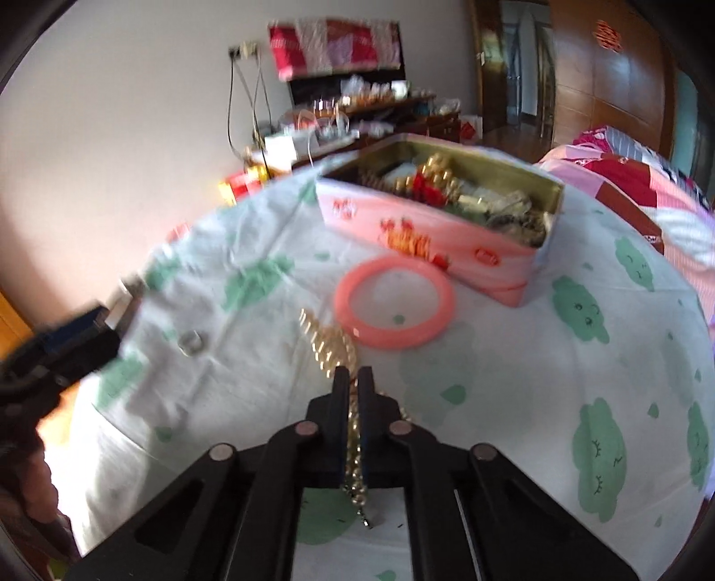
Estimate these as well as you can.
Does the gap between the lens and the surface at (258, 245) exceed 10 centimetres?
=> yes
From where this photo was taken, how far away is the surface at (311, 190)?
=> 30 centimetres
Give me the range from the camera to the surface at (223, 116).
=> 106 centimetres
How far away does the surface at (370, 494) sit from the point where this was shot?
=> 10 centimetres
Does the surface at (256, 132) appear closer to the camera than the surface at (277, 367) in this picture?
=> no
